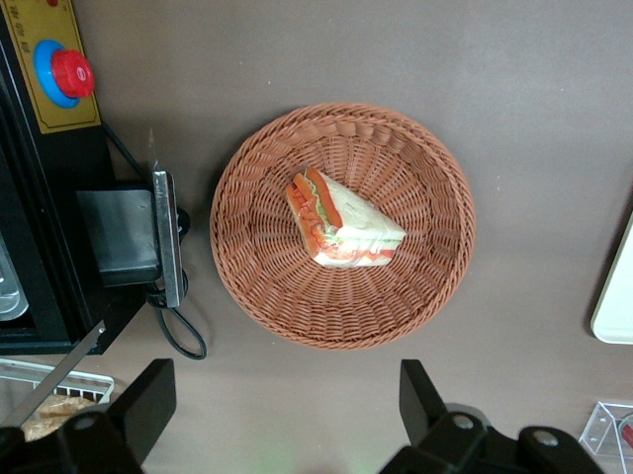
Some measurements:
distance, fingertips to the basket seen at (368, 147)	317 millimetres
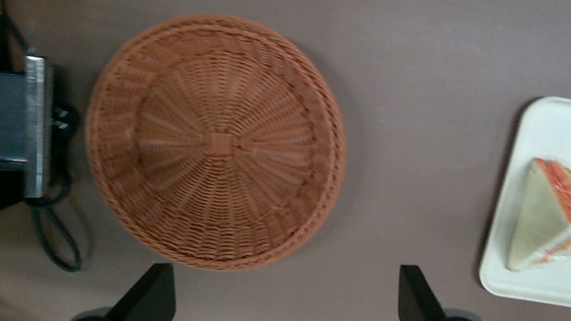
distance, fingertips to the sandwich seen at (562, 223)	355 millimetres
